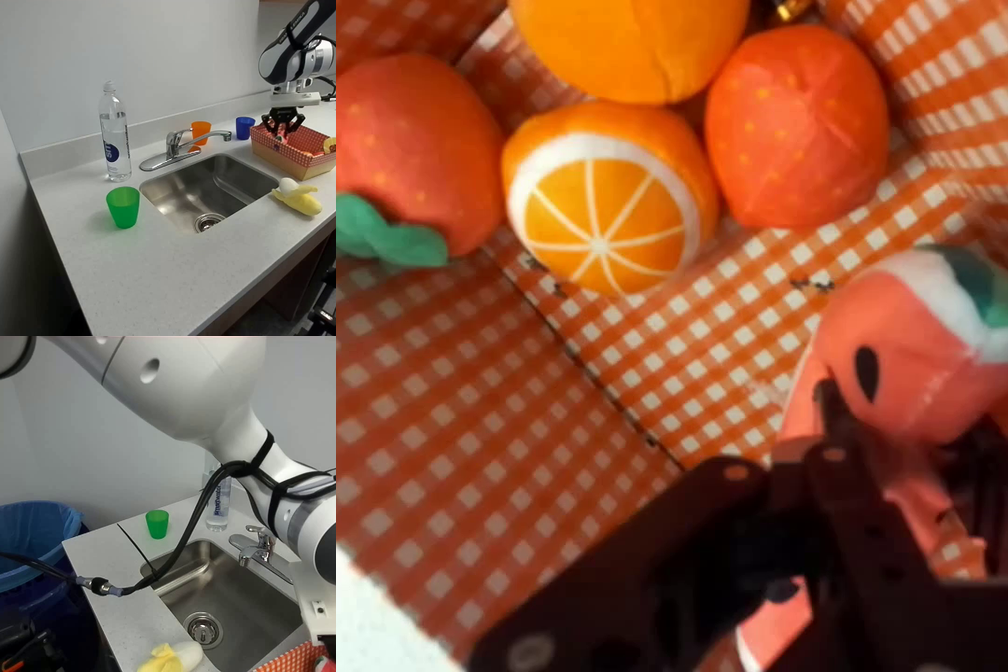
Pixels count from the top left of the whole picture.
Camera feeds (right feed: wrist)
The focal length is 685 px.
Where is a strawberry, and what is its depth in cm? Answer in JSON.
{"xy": [400, 154], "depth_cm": 16.2}
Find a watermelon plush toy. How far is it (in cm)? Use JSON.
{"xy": [919, 347], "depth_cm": 14.4}
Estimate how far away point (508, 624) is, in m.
0.087
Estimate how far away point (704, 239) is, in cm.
18.5
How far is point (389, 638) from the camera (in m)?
0.300
